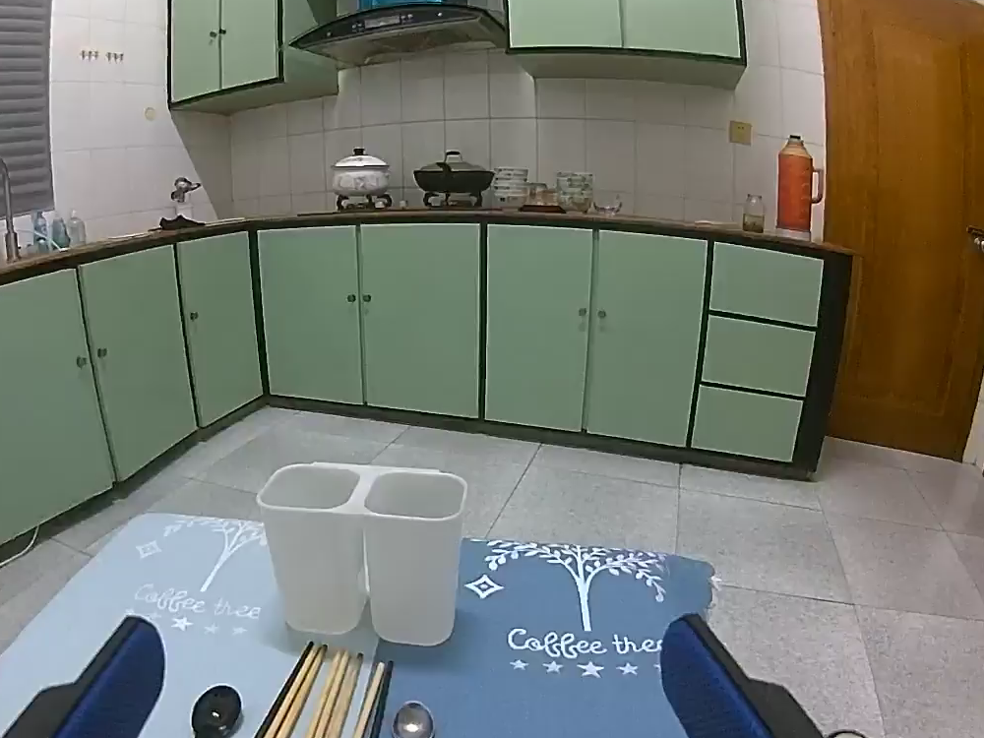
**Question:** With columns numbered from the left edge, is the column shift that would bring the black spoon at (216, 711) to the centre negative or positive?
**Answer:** positive

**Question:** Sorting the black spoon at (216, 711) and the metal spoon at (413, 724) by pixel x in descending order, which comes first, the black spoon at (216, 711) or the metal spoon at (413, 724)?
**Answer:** the metal spoon

